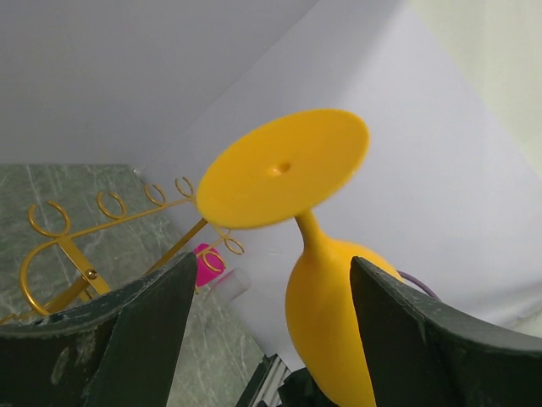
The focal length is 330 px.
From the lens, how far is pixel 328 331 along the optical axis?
167 millimetres

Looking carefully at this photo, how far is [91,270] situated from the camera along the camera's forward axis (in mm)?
264

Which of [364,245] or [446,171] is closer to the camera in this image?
[446,171]

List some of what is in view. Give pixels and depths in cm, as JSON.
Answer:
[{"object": "bowl", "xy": [339, 314], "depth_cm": 16.3}]

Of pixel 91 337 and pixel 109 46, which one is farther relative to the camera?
pixel 109 46

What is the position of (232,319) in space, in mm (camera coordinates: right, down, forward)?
(-106, 320, 936)

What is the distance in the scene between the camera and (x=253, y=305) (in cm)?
101.0

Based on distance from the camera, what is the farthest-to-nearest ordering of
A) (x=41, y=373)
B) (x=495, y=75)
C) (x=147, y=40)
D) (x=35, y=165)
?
(x=495, y=75) > (x=35, y=165) > (x=147, y=40) > (x=41, y=373)

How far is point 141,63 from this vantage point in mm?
671

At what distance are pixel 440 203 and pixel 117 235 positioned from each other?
2.689ft

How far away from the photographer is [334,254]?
0.163m

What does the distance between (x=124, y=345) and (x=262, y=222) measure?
53mm

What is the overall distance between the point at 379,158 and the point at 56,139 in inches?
30.36

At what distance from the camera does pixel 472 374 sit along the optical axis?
0.067 m

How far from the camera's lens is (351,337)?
6.47 inches

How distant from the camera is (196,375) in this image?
715mm

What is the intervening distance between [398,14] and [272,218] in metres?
0.917

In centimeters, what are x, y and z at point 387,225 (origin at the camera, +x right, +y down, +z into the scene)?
(31.9, 5.2, 90.2)
